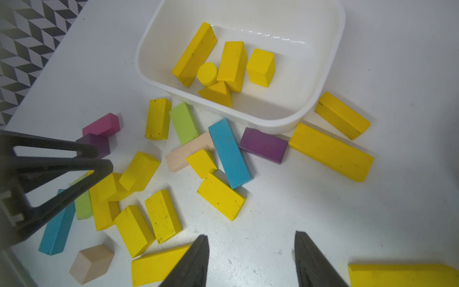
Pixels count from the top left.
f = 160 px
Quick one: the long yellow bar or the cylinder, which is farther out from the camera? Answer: cylinder
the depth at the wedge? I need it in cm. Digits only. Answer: 22.5
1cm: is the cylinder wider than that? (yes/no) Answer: yes
